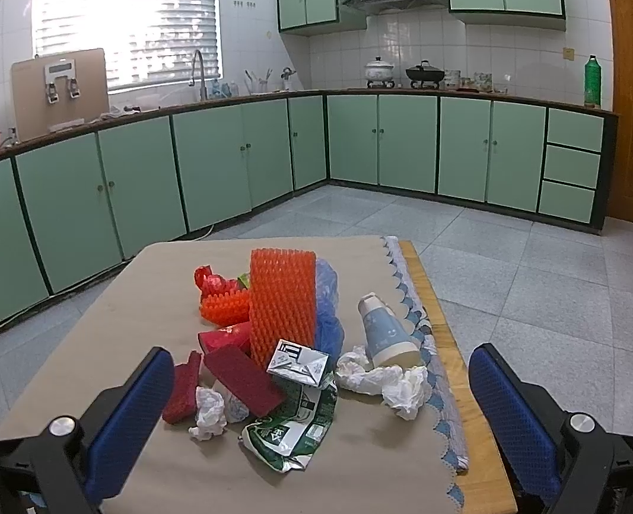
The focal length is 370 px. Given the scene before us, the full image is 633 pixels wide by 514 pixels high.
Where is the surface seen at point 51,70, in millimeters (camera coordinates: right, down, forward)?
(-1302, -887, 1242)

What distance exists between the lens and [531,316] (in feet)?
3.876

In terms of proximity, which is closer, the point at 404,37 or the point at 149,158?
the point at 149,158

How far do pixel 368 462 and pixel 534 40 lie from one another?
2783 mm

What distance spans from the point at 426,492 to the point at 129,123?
1.815m

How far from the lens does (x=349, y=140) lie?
2615 millimetres

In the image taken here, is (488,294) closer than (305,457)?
No

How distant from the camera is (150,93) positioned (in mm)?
2008

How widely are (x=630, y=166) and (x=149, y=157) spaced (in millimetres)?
3057

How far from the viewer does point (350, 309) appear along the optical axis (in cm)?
49.8

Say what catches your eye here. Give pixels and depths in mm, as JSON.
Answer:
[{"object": "cloth-covered table", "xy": [381, 479], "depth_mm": 267}]

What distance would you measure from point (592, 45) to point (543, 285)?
184.0 cm

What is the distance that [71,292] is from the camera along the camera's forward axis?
1.471m

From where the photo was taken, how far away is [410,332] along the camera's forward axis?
1.433 ft

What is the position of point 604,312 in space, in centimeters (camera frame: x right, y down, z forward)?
(115.9, 24.0, 111.8)

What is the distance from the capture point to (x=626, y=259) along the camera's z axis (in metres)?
1.458

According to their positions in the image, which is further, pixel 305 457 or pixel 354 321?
pixel 354 321

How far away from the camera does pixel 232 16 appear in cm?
229.6
